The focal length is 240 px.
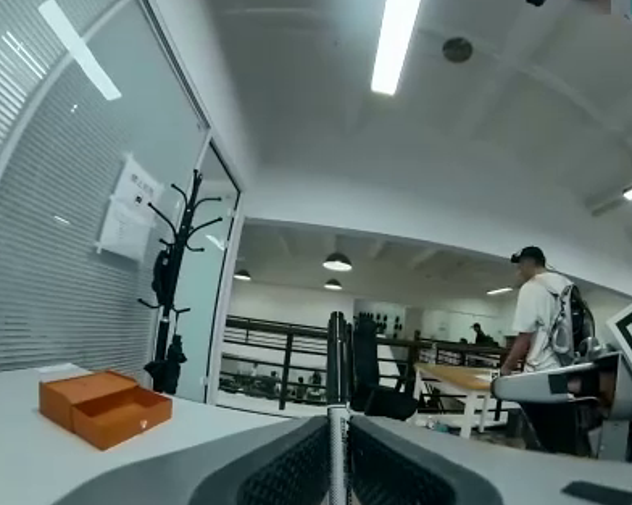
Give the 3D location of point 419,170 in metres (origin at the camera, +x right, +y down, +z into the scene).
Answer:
(1.271, -1.063, 2.902)

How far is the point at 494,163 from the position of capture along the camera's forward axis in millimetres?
2937

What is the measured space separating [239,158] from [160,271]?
5.379 ft

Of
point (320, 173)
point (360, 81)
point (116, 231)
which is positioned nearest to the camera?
point (116, 231)

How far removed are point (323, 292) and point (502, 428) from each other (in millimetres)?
3667

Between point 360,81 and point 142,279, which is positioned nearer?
point 142,279

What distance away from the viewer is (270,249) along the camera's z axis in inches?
194.94

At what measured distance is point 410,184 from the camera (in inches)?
111.94

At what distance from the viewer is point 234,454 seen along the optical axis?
0.204 ft

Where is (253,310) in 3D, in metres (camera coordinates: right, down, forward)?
(-1.234, 1.116, 4.663)

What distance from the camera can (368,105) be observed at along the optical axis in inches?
113.15

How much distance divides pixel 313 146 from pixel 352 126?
1.789ft

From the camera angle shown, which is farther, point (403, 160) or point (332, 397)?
point (403, 160)

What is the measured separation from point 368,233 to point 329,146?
1.240 metres

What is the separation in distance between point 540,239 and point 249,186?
3.811m

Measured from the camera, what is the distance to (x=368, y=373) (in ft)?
6.439

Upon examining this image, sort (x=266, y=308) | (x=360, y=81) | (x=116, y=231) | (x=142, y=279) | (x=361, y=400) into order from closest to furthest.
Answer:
(x=116, y=231), (x=142, y=279), (x=361, y=400), (x=360, y=81), (x=266, y=308)

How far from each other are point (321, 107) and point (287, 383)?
319.5 cm

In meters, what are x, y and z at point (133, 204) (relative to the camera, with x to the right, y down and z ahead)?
(-0.928, -0.276, 1.123)

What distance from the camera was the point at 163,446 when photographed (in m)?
0.386

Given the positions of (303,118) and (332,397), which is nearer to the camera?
(332,397)

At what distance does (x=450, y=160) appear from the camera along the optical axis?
2.941 metres

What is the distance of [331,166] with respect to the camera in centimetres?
294.1
